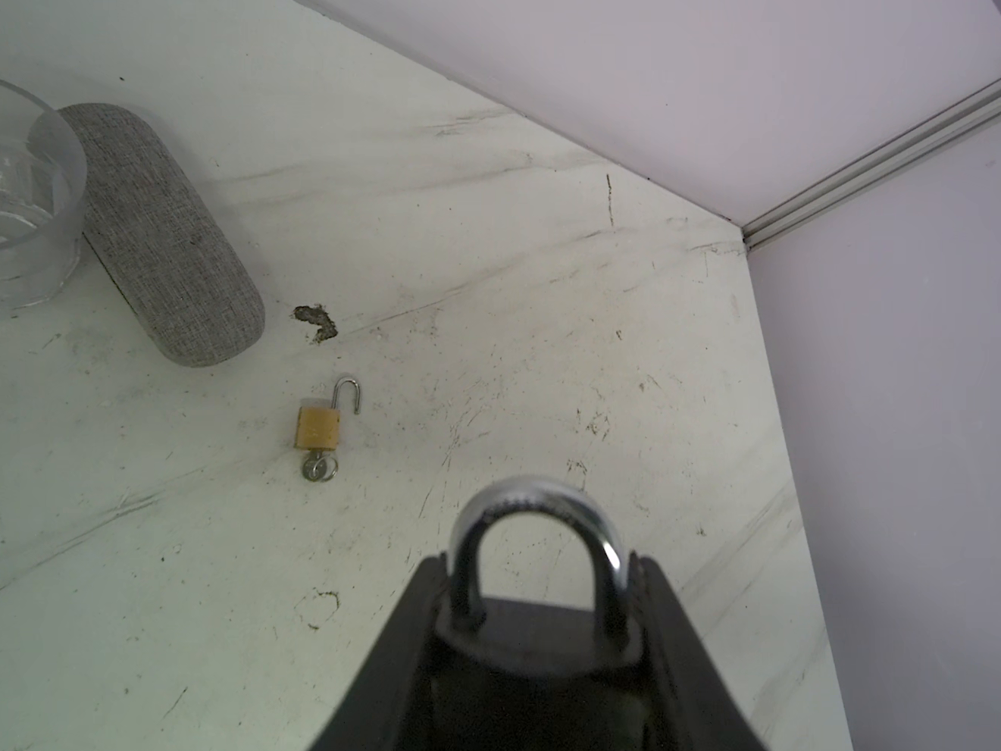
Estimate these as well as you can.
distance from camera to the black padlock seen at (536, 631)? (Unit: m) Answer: 0.078
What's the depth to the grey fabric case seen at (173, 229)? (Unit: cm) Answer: 29.7
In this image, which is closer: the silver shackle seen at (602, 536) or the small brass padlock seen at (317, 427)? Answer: silver shackle
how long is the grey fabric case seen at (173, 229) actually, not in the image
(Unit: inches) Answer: 6.4
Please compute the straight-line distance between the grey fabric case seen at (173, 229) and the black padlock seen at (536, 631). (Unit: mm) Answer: 317
